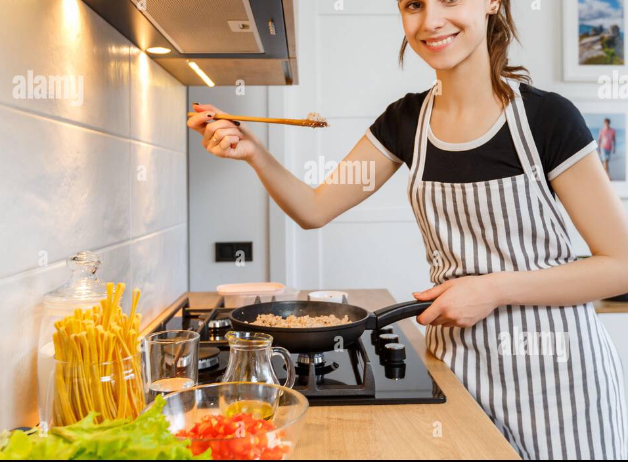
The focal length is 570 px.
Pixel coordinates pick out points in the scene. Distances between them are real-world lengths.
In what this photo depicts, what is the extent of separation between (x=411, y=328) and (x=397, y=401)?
69 centimetres

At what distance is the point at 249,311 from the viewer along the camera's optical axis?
123cm

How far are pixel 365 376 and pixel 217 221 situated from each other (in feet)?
4.51

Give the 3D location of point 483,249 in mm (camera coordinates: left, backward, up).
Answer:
(-330, -1100, -36)

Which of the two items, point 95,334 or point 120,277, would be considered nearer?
point 95,334

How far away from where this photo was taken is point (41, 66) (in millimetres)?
886

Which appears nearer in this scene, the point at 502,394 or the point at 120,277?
the point at 502,394

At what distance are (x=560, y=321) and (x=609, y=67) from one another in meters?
1.88

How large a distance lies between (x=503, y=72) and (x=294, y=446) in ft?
2.73

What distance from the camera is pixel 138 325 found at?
31.5 inches

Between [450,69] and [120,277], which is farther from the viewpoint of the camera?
[120,277]

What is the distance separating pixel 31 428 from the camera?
0.85 meters

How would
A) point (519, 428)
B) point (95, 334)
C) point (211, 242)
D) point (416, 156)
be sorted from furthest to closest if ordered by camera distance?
1. point (211, 242)
2. point (416, 156)
3. point (519, 428)
4. point (95, 334)

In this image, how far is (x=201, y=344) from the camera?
126cm

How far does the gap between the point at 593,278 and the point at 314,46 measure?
5.57 feet

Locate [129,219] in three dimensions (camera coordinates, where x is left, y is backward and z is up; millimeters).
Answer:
(447, -1410, 30)

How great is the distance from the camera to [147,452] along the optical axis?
0.48 meters

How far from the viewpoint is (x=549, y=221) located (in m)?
1.07

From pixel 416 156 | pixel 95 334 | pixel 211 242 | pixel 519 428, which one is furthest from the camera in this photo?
pixel 211 242

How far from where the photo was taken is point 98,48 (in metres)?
1.15

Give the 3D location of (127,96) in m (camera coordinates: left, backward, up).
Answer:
(0.44, -1.36, 0.32)

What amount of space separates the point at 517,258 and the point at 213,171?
1.46 m

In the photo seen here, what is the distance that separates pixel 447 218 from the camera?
3.74ft
